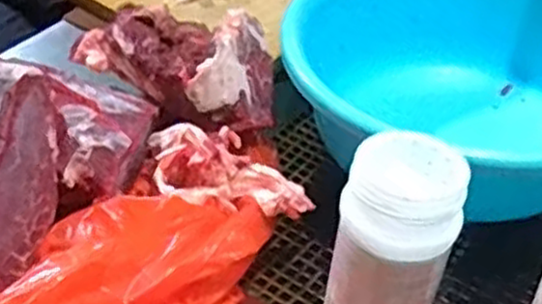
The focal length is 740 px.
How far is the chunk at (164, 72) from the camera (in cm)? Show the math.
Edges: (70, 58), (272, 67)
Physical size ≈ 16.0 cm
Apparent size = √((272 − 70)² + (67 − 58)²) = 202 px
Distance from the camera = focal length × physical size ÷ apparent size = 740 × 16.0 ÷ 202 = 58.6 cm
